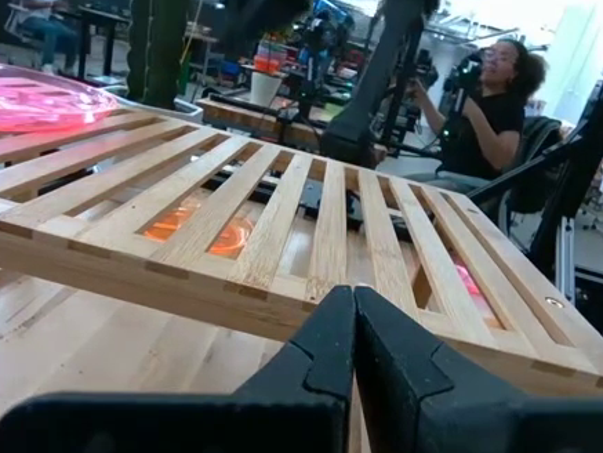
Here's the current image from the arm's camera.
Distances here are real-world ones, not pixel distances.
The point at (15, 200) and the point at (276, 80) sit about 205.6 cm from each other.
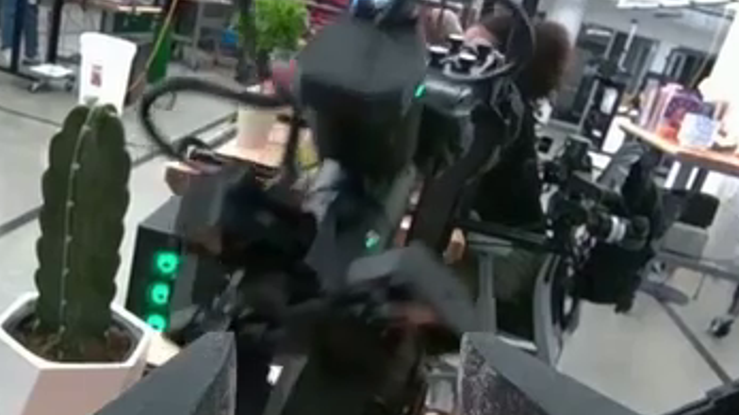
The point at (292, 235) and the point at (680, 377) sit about 360.6 cm from each other.
